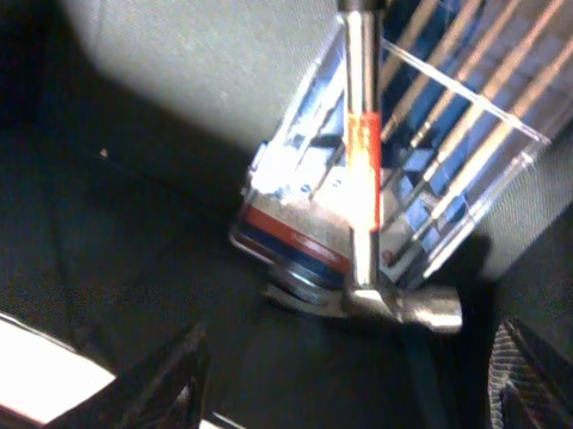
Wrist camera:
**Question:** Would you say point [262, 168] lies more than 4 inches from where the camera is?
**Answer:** Yes

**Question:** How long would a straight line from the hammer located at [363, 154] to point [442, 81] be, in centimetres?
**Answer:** Roughly 3.4 centimetres

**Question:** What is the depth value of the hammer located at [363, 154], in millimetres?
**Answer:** Roughly 110 millimetres

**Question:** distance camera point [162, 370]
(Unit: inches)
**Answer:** Roughly 2.8 inches

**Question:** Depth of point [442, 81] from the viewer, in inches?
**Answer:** Roughly 4.5 inches

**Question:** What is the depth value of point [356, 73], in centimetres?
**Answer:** Roughly 10.2 centimetres

